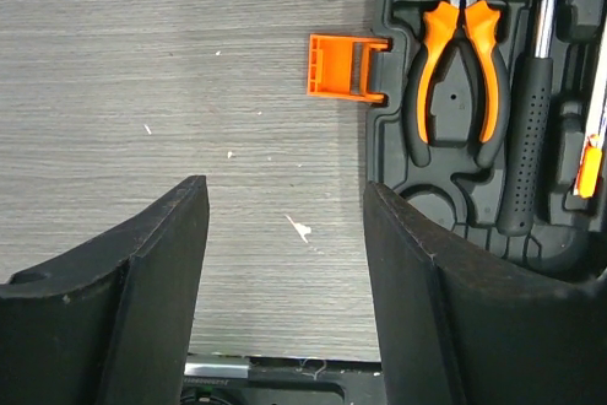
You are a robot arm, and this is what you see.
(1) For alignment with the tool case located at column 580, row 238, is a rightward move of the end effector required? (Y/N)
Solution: Y
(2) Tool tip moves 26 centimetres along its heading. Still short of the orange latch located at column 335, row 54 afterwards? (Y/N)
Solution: N
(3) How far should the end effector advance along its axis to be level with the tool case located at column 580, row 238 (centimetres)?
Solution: 5.1
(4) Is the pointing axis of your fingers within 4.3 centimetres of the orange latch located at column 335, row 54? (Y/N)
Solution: N
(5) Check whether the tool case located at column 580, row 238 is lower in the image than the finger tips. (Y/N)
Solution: Y
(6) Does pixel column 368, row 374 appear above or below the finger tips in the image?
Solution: below
